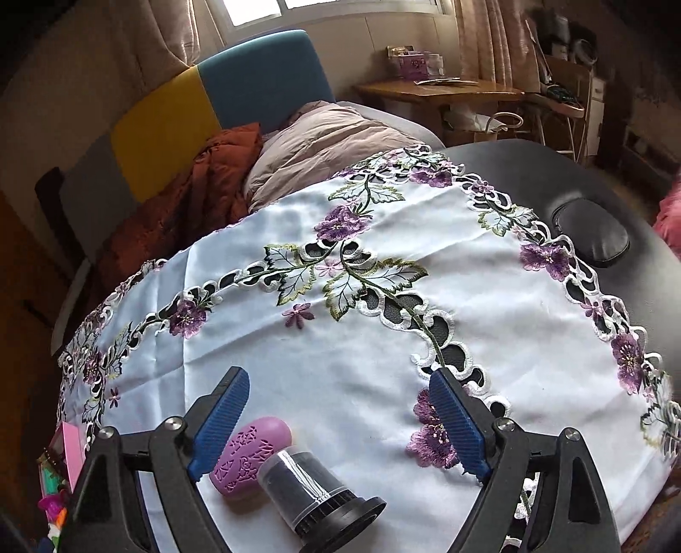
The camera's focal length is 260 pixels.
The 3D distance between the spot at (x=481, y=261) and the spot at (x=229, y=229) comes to 33.2 cm.
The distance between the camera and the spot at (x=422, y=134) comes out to 44.7 cm.
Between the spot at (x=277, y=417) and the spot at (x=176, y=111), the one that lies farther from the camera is the spot at (x=176, y=111).
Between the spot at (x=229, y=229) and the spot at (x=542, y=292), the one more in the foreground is the spot at (x=542, y=292).
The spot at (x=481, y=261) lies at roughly 21.7 cm from the camera.
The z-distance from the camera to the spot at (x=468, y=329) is 18.4 cm.
